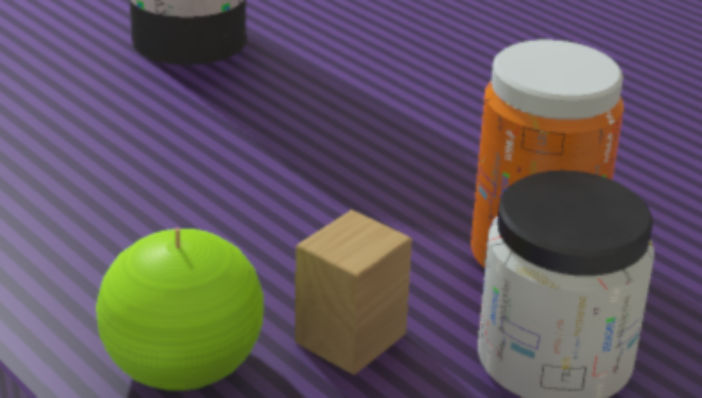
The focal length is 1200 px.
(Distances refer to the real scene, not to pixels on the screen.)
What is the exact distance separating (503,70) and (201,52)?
0.338 meters

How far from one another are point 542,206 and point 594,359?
3.12 inches

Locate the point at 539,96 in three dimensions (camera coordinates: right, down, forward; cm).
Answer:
(9.9, -5.3, 62.5)

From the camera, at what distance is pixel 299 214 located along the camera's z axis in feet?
2.474

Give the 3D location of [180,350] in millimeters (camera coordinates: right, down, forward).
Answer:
(-79, 70, 576)

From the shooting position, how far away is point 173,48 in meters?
0.915

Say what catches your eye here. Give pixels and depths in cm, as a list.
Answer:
- block [352, 290]: 60.0 cm
- jar [566, 286]: 56.5 cm

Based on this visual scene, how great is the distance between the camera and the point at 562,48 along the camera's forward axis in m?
0.671

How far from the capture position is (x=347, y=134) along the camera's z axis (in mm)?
840

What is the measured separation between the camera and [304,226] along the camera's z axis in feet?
2.436

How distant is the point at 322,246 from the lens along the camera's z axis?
0.614 meters

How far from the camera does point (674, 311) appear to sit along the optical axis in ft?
2.222

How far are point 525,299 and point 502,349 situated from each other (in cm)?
3.8

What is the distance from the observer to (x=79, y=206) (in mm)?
755
